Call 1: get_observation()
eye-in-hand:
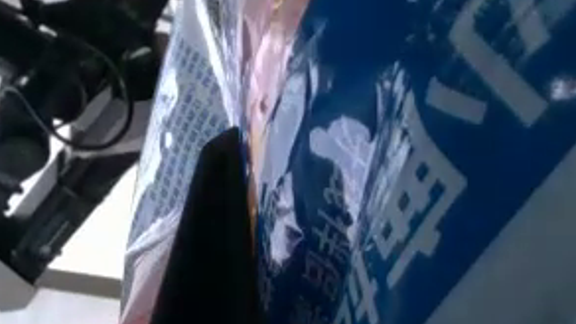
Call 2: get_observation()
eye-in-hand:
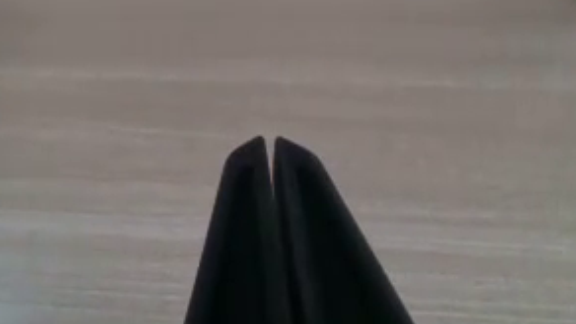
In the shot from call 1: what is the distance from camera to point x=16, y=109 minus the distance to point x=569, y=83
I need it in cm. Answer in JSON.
{"result_cm": 49.0}
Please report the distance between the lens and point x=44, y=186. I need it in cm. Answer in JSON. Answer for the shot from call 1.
{"result_cm": 59.7}
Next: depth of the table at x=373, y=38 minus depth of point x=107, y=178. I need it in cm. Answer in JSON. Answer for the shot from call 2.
{"result_cm": 8.9}
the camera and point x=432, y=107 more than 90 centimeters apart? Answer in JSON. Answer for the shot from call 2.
{"result": false}
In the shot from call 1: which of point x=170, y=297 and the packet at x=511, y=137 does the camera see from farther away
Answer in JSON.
{"result": "point x=170, y=297"}
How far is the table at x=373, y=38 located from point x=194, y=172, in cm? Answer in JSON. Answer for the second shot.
{"result_cm": 18.6}
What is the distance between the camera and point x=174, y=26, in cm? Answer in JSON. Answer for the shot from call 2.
{"result_cm": 51.4}
